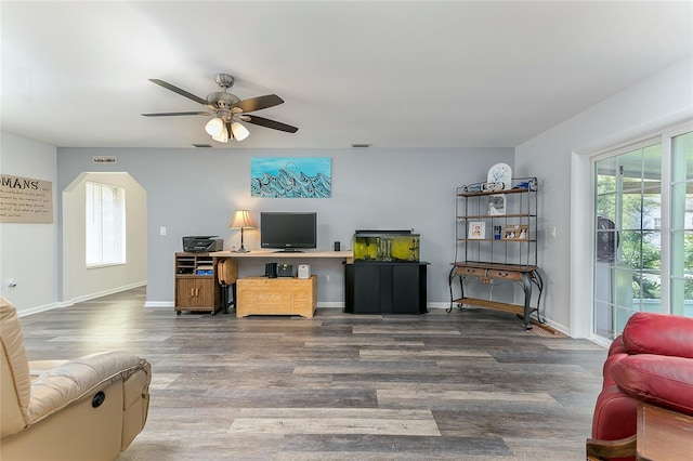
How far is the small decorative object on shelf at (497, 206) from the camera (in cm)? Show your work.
Edge pixels: (497, 194), (497, 215)
Physical span ≈ 30.3 cm
Apparent span = 215 - 194 = 21 px
Focal length ≈ 320 px
Distance from the camera = focal length · physical span / apparent span = 320 · 30.3 / 21 = 461.7 cm
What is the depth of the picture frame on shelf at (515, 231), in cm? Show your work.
Edge pixels: (502, 232), (528, 232)
Physical span ≈ 33.6 cm
Apparent span = 528 - 502 = 26 px
Distance from the camera = focal length · physical span / apparent span = 320 · 33.6 / 26 = 413.5 cm
